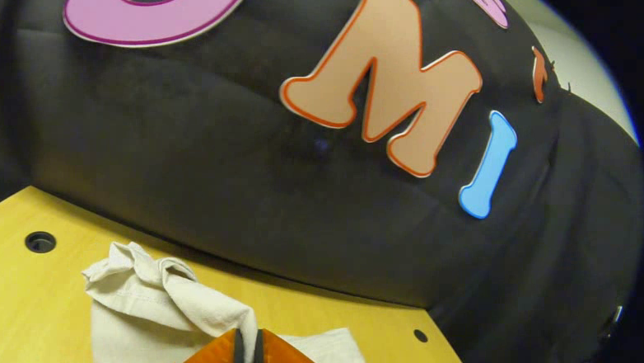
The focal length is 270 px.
Which of the spot at <337, 75> or the spot at <191, 25> is the shorter distance from the camera?
the spot at <191, 25>
Answer this for the image: the spot at <270, 164> closer to the camera than the spot at <246, 45>? Return a boolean.
false
Q: distance between the spot at <53, 218> and the spot at <337, 75> (cm)?
45.4 centimetres
Depth estimate for the spot at <37, 222>, please. (Unit: cm)
20.1 centimetres
Checking: how far is the spot at <246, 45> from the spot at <189, 186> (cm)?
20.8 centimetres
Estimate, in the real 3D scene, the distance from the spot at <37, 222> to the spot at <270, 164>. (Unit: cm)
35.6 centimetres
